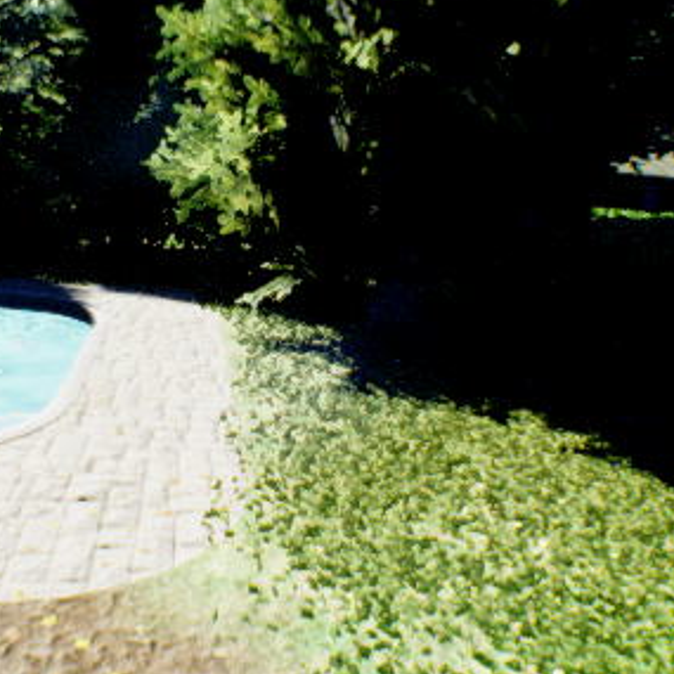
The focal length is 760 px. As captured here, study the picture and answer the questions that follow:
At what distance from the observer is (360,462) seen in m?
9.99

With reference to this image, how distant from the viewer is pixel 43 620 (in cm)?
601

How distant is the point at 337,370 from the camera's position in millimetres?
14136

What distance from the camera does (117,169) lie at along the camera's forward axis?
2381 centimetres

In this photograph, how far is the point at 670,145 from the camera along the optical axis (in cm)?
1622

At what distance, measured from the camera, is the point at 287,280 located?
18.0m

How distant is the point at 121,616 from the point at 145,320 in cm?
1065

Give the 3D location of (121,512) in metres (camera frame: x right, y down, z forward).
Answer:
(-2.29, 1.80, 7.90)

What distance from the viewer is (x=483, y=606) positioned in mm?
7198

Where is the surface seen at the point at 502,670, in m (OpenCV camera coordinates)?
(1.16, 2.46, 6.34)

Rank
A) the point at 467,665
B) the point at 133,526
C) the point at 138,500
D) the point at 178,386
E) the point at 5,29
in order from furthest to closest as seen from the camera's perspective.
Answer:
1. the point at 5,29
2. the point at 178,386
3. the point at 138,500
4. the point at 133,526
5. the point at 467,665

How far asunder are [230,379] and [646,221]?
33.2 meters

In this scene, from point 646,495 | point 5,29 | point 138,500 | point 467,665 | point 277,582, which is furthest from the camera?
point 5,29

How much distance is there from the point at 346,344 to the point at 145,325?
4288 mm

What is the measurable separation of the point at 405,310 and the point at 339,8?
22.4 ft

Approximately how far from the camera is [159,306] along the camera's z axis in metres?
17.9

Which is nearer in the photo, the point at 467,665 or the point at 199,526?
the point at 467,665

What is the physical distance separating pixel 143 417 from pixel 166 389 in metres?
1.38

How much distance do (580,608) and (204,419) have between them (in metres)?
5.35

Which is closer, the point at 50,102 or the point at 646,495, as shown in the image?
the point at 646,495

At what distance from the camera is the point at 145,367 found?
12.9m

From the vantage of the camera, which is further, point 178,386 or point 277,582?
point 178,386

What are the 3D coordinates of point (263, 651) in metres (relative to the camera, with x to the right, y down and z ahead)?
(-0.63, 2.40, 6.17)
